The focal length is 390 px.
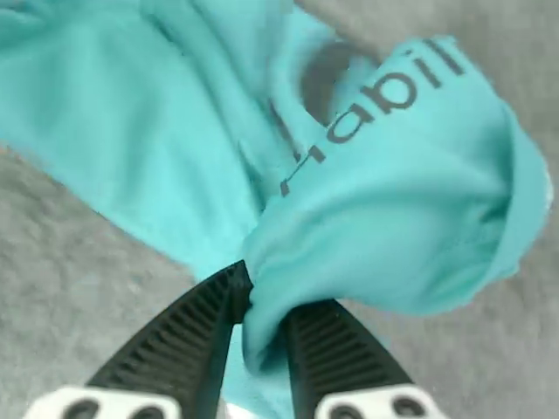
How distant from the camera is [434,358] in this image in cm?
23.5

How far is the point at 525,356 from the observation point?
23.6 cm

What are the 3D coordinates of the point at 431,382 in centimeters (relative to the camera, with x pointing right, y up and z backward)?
(8.7, -10.5, -24.0)

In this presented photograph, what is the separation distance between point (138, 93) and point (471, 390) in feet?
0.821

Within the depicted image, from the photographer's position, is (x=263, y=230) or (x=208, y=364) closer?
(x=208, y=364)

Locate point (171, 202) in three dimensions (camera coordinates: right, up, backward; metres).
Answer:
(-0.053, 0.003, -0.180)

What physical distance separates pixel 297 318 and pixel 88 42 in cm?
13.9

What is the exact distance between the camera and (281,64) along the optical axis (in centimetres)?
17.3

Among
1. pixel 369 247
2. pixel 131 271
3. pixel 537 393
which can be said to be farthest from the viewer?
pixel 537 393

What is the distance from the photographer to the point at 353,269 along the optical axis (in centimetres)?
10.9

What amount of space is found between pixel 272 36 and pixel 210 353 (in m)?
0.137

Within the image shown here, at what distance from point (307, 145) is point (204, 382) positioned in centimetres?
12.4

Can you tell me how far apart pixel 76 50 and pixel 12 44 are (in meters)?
0.023

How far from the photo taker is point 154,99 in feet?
0.562

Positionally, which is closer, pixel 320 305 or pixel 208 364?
pixel 208 364

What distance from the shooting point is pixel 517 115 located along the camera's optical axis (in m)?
0.190

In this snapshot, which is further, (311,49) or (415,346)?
(415,346)

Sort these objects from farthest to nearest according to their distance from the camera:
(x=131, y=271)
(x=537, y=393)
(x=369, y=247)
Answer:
(x=537, y=393) > (x=131, y=271) > (x=369, y=247)

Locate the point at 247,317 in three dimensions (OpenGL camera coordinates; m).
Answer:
(-0.012, -0.032, -0.118)

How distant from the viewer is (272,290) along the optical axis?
11.2 cm

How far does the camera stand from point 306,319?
102 mm

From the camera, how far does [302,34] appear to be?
0.563 feet

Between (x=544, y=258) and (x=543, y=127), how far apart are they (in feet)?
0.236
